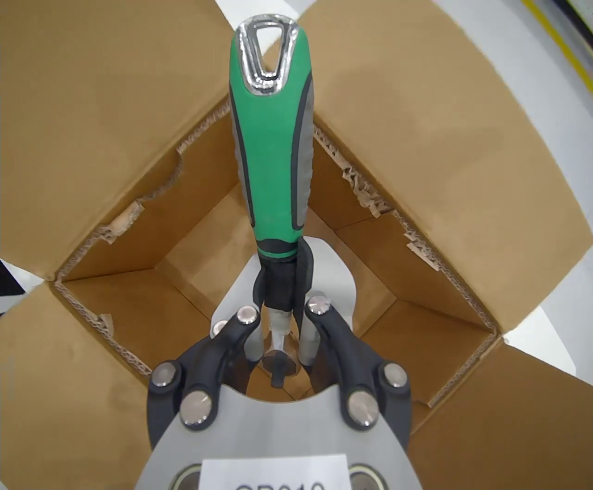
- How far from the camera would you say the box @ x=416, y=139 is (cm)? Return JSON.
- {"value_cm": 15.9}
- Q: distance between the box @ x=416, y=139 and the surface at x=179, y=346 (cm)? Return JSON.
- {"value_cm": 28.0}
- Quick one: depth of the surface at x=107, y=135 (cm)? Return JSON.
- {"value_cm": 13.9}
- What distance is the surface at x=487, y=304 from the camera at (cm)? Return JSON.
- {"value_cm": 17.4}
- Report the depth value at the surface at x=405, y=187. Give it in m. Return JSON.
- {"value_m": 0.165}
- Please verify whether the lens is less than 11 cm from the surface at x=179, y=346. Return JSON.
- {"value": false}
